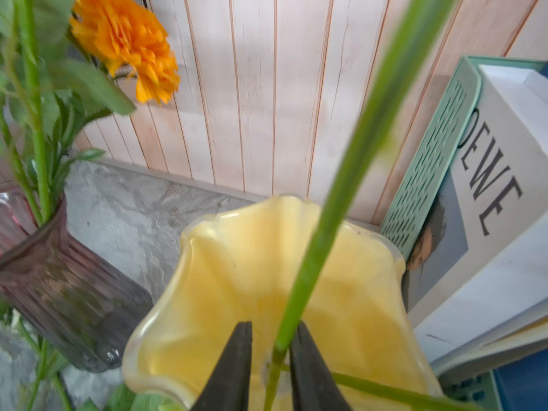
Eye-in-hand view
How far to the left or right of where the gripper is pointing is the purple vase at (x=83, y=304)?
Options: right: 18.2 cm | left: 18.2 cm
left: 18.2 cm

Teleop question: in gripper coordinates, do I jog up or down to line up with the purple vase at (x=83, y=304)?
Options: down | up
down

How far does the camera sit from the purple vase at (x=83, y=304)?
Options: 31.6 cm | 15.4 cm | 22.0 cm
22.0 cm

